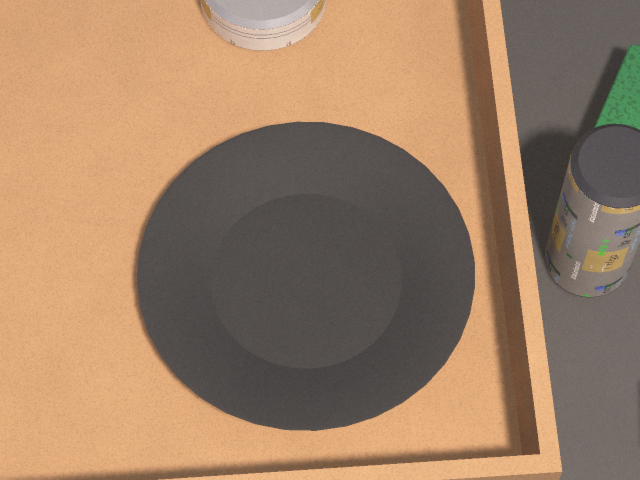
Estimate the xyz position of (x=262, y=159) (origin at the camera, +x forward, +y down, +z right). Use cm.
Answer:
(108.8, -5.1, -3.7)

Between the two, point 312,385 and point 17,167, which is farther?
point 17,167

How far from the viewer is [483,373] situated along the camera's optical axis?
1040mm

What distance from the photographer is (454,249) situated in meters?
1.058

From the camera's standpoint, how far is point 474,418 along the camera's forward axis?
1028mm

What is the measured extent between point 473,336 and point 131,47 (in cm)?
30.2

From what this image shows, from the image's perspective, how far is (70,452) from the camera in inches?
40.17

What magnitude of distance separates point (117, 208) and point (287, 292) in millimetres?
124

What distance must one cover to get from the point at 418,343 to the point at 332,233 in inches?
3.68

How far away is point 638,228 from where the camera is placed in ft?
3.222

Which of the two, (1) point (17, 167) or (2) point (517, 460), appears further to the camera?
(1) point (17, 167)

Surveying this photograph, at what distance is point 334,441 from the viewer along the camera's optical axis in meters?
1.022

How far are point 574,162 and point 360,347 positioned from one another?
18.2 centimetres

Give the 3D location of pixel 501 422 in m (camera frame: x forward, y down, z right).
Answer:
(1.027, 0.109, 0.109)

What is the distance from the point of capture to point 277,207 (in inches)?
42.67

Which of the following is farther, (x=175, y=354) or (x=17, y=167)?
(x=17, y=167)

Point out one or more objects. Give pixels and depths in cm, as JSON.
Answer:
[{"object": "can", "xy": [597, 213], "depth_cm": 95.8}]

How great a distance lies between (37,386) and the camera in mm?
1038
